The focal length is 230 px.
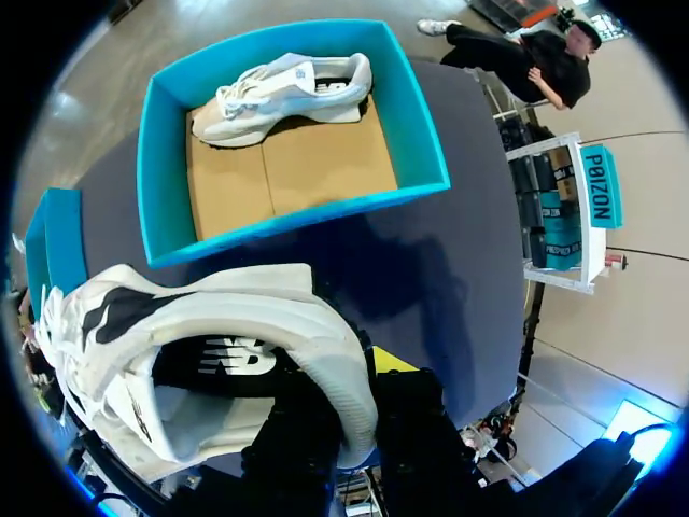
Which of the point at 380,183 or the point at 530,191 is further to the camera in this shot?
the point at 530,191

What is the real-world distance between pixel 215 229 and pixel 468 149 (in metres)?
0.509

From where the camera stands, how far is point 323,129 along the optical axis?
0.328m

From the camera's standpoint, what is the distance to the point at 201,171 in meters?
0.291

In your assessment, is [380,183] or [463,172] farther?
[463,172]

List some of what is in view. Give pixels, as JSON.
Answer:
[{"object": "held shoe", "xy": [216, 324]}]

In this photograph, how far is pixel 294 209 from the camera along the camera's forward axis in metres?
0.337

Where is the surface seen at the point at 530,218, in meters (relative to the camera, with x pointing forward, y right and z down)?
(1.066, 1.032, -0.282)

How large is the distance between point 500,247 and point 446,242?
15.6cm

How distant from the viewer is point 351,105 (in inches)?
11.37

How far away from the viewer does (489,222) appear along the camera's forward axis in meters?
0.425

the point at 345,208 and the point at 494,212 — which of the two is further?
the point at 494,212

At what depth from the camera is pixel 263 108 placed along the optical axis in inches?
9.06

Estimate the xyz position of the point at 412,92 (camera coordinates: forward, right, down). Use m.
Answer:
(0.226, 0.069, -0.224)

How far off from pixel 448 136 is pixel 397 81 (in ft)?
0.625

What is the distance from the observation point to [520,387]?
159.8 centimetres

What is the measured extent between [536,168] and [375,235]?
125.6 centimetres

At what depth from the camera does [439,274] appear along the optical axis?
16.19 inches
